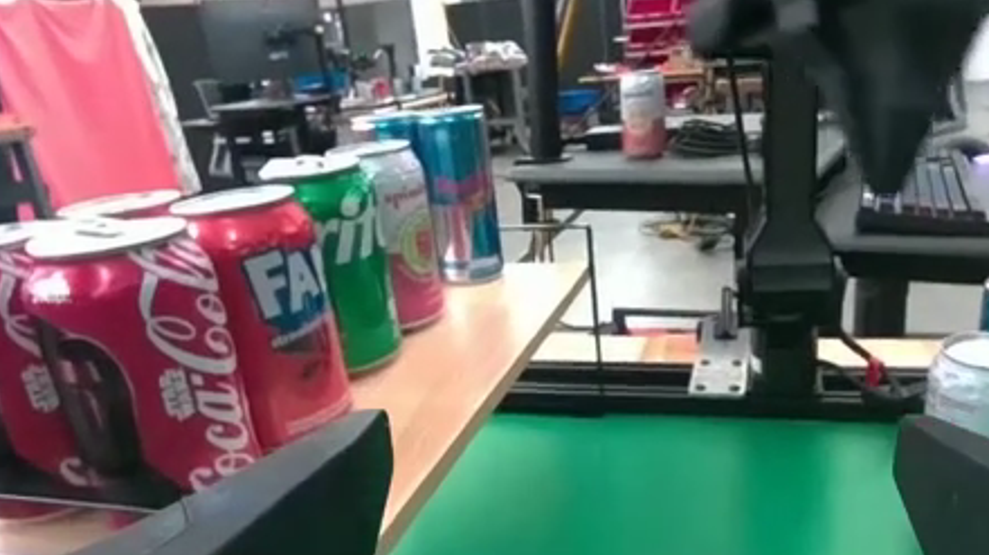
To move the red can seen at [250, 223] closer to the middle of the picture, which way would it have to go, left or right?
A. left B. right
B

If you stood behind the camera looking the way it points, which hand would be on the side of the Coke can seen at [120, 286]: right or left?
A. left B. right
A

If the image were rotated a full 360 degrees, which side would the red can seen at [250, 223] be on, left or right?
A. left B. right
A

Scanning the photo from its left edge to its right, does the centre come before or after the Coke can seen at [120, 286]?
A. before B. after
B

